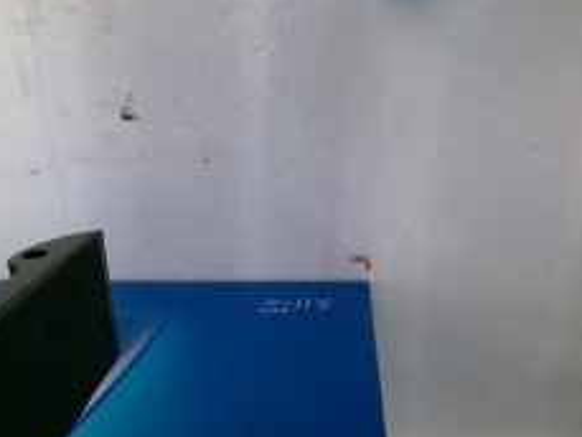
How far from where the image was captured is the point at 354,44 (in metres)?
0.253

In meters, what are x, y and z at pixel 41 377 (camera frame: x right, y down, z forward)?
(-0.035, 0.022, 0.078)

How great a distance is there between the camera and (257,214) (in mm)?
278

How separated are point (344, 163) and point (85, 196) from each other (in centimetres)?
13.1

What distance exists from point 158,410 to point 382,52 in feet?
0.585

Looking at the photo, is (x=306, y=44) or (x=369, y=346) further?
(x=306, y=44)

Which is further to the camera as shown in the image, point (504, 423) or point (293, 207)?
point (504, 423)

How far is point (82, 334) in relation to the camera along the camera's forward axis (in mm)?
89

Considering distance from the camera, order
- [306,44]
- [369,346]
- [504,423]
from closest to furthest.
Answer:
[369,346] < [306,44] < [504,423]

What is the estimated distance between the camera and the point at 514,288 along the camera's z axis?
0.276 metres

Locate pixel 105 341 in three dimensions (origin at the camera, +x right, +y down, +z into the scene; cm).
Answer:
(-3.2, 2.1, 9.7)

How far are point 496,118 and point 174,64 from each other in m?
0.153

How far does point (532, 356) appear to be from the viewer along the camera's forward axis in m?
0.285

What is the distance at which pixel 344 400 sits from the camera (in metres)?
0.186

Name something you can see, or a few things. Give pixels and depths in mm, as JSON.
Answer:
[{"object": "box", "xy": [222, 420], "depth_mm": 177}]

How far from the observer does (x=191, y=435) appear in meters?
0.171

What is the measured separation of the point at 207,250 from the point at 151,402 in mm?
108

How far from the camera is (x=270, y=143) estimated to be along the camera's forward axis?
0.879 feet
